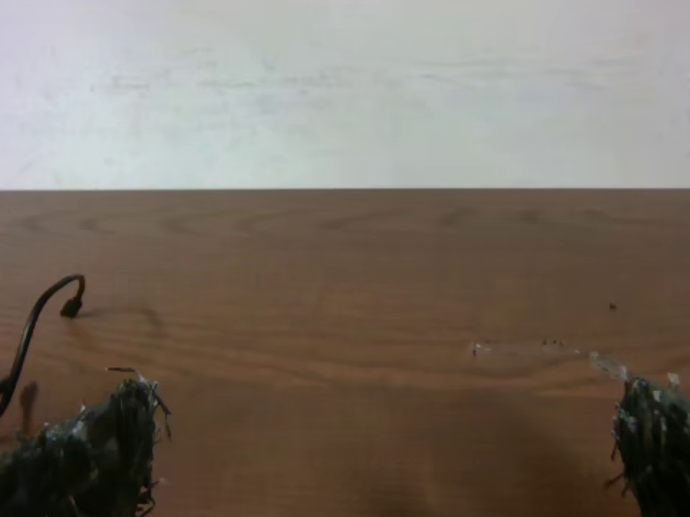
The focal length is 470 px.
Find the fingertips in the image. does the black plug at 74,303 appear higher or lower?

Higher

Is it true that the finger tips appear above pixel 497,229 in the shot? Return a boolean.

False

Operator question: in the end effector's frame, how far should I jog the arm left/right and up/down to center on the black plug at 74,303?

Left 27.3 centimetres, then down 14.1 centimetres

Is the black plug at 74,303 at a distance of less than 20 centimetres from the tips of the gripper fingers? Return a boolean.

False

